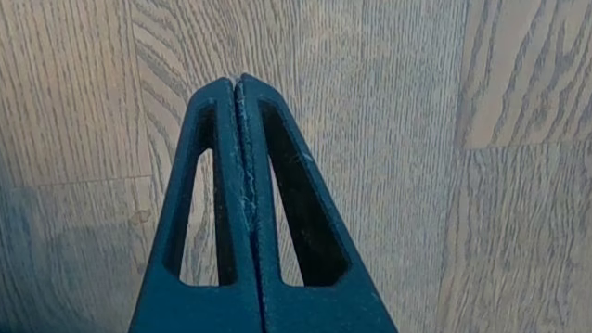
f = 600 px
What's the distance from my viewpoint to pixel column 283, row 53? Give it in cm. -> around 46.0 cm
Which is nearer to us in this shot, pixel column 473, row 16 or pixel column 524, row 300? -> pixel column 473, row 16
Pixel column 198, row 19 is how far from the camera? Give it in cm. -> around 43.8 cm
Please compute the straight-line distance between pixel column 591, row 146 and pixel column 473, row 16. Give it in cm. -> around 16.0 cm
